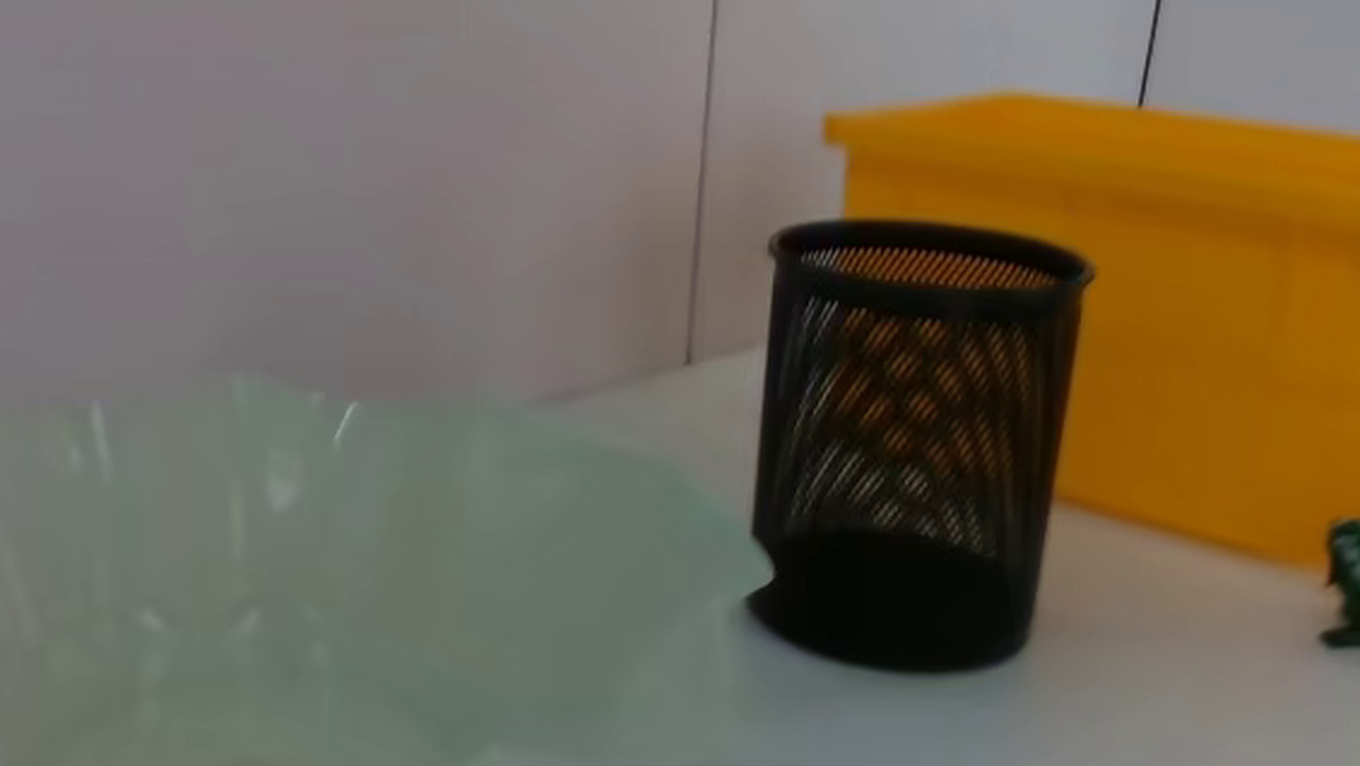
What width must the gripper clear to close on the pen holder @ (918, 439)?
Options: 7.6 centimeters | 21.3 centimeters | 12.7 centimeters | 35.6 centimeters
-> 7.6 centimeters
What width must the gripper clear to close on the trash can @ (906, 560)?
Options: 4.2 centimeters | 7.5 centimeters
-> 7.5 centimeters
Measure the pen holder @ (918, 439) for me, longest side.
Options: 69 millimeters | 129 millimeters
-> 129 millimeters
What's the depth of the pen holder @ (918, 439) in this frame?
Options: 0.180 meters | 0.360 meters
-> 0.360 meters
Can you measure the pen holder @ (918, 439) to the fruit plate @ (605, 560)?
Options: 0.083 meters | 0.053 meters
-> 0.083 meters
